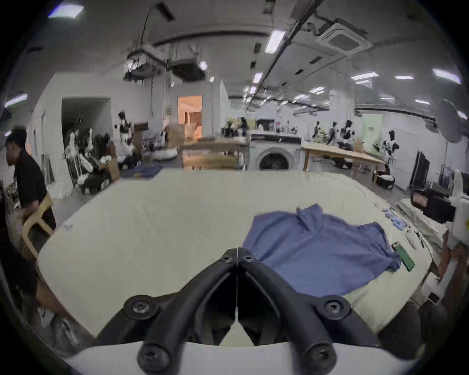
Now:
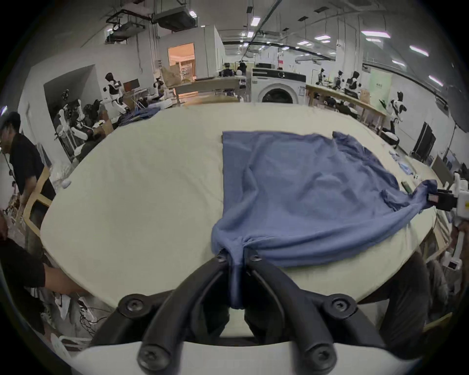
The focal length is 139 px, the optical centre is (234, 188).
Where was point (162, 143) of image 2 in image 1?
[159, 219]
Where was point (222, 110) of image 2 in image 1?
[219, 182]
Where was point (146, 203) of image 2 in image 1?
[144, 284]
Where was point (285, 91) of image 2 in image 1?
[281, 154]
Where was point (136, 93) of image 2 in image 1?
[144, 138]
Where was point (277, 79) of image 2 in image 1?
[274, 143]
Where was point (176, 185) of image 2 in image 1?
[170, 272]
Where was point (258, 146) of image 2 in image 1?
[247, 237]
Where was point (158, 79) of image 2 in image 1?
[166, 128]
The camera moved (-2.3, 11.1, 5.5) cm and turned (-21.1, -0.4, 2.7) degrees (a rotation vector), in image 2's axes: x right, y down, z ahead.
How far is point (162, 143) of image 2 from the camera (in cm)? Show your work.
Match in image 1: (159, 219)
Lens distortion: too large to triangulate
Estimated depth ~ 43.5 cm
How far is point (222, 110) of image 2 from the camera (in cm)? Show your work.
Match in image 1: (219, 182)
Lens distortion: too large to triangulate
Estimated depth ~ 70.4 cm
